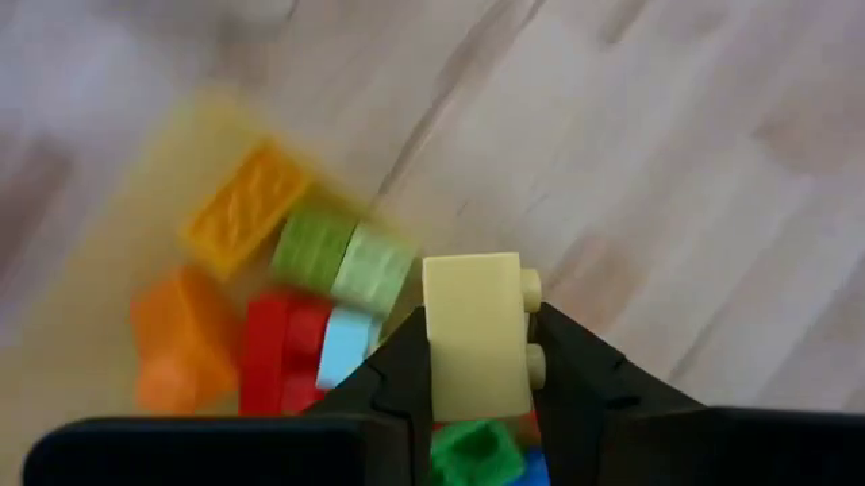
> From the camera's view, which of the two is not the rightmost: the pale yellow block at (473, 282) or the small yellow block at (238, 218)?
the small yellow block
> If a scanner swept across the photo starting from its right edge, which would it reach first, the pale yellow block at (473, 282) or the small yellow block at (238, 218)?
the pale yellow block
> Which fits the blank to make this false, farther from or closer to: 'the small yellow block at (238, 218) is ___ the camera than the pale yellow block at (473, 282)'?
closer to
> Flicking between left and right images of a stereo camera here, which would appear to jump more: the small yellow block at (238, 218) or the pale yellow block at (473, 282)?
the pale yellow block
